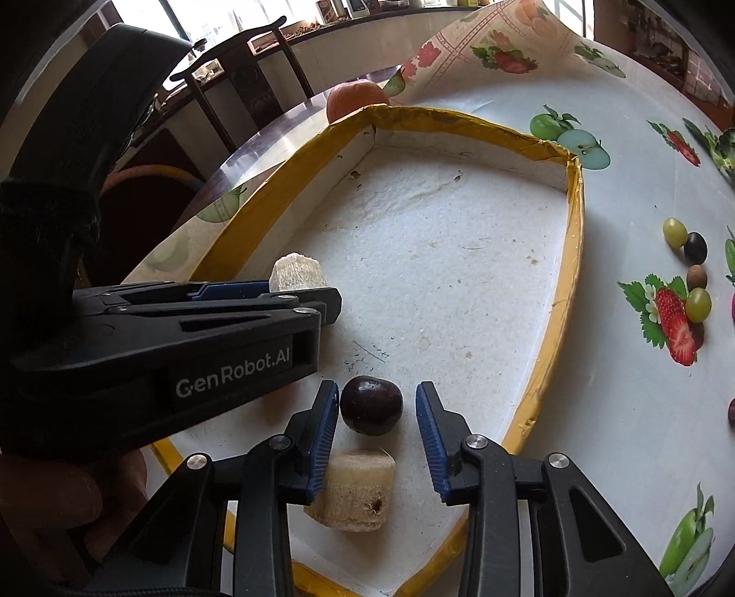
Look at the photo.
Between pixel 455,259 and pixel 182,240, how far is it? Answer in a sentence. A string stretched from pixel 182,240 to pixel 455,259 would measure 21.2 cm.
Between pixel 470,277 and pixel 277,111, how far is it? Answer in a sentence. A string stretched from pixel 277,111 to pixel 470,277 would measure 108.5 cm.
Between pixel 344,357 and pixel 537,277, how far is it? Answer in a sentence. A string stretched from pixel 537,277 to pixel 344,357 would measure 12.1 cm.
Which is further off, pixel 182,240 or pixel 470,277? Answer in a sentence. Depth comparison of pixel 182,240 and pixel 470,277: the farther is pixel 182,240.
How far is pixel 277,111 from where the picture was taken? Answer in a sentence. Looking through the camera, pixel 277,111 is about 81.9 cm away.
Depth reading at pixel 455,259? Answer in a sentence. From the look of it, pixel 455,259 is 16.6 cm from the camera.
How far is pixel 344,357 from me, looking through this camera? Answer in a sentence. The z-distance from the camera to pixel 344,357 is 15.3 cm.
